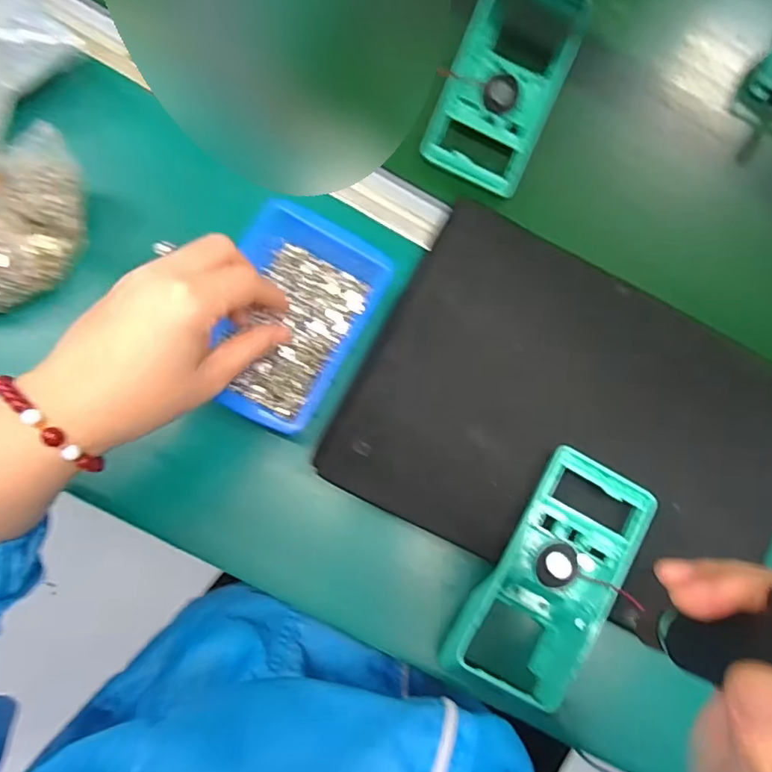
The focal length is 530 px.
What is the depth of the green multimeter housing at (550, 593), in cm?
38.3
